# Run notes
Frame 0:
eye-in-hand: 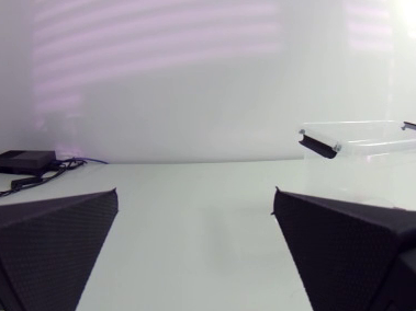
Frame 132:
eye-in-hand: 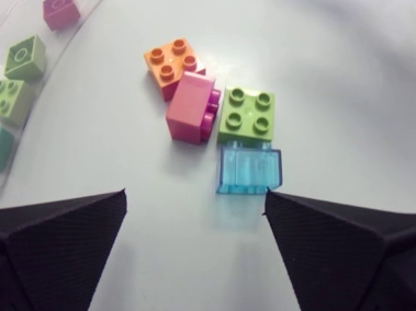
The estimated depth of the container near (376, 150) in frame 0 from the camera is 10.8 inches.
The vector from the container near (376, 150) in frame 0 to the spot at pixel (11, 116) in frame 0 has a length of 44.5 inches.
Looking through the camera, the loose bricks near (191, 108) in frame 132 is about 5.3 inches away.
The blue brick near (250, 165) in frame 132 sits 5.4 inches from the camera.
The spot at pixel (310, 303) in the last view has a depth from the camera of 2.8 inches.
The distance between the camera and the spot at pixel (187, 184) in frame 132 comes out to 5.9 inches.
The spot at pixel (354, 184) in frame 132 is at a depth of 6.0 inches.
